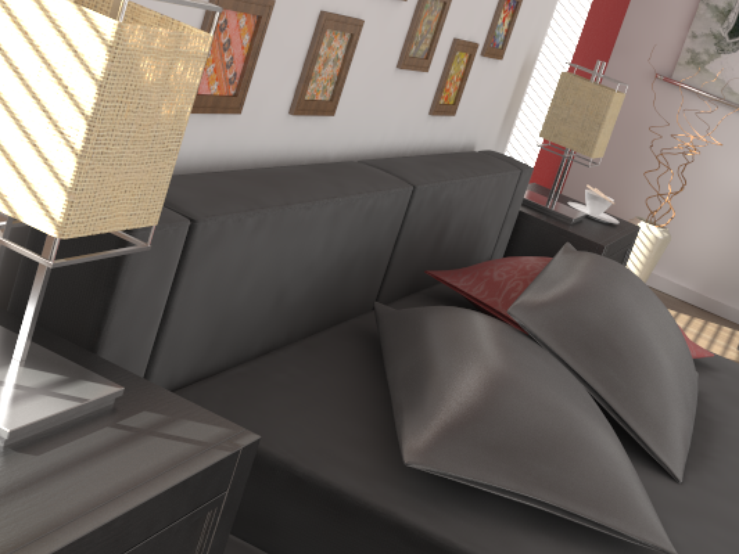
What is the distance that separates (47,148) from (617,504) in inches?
39.2

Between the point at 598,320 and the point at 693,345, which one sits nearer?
the point at 598,320

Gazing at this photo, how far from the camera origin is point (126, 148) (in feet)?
3.97

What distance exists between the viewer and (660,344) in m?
2.34

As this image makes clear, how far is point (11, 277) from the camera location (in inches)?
66.5

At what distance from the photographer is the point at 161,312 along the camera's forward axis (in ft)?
5.56

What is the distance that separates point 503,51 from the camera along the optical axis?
344 centimetres

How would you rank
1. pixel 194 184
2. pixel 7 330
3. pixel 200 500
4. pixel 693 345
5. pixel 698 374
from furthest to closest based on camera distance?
1. pixel 693 345
2. pixel 698 374
3. pixel 194 184
4. pixel 7 330
5. pixel 200 500

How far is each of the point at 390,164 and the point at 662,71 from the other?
10.4 feet

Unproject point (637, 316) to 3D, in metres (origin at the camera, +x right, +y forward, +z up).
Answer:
(0.51, 2.33, -0.08)

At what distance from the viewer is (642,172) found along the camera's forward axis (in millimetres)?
5548

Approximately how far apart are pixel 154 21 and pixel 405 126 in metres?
1.66

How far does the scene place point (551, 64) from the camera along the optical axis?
15.9ft

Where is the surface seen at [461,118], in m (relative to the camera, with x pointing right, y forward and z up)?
(0.25, 3.33, 0.43)

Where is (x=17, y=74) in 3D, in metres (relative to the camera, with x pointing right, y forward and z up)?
(-0.32, 1.16, 0.19)

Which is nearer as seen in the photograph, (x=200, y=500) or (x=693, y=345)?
(x=200, y=500)

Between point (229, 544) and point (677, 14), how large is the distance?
432 cm

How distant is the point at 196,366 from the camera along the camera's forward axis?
6.12ft

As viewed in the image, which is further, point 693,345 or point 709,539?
point 693,345

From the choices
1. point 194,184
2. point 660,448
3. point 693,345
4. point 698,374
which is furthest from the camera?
point 693,345

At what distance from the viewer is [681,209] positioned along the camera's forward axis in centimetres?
551

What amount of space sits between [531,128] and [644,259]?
761 mm

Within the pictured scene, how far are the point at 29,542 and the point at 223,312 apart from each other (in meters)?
0.83
